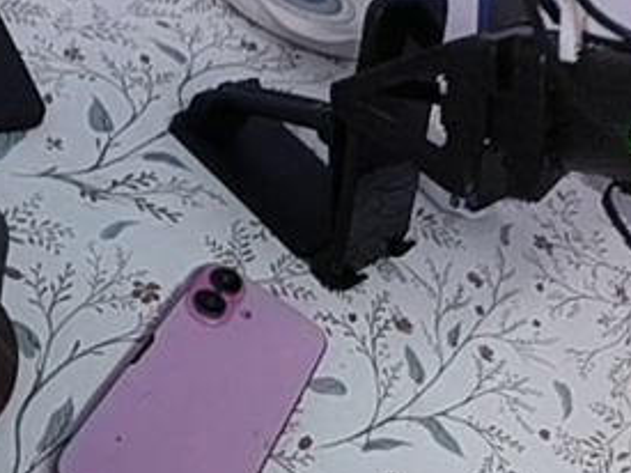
The z-distance from the camera to the spot at pixel (430, 315) is 43.6cm.
The z-distance from the camera to the spot at pixel (81, 448) is 27.8cm.
The z-distance from the camera to the spot at pixel (542, 278) is 52.0cm.
The z-distance from the camera to the spot at pixel (63, 164) is 38.5cm.
The z-distance from the camera to the spot at pixel (76, 267) is 34.5cm.
The z-distance from the camera to the spot at pixel (1, 42) is 41.6cm.
Relative to the camera, the spot at pixel (407, 324) sits at a depth of 42.1cm.
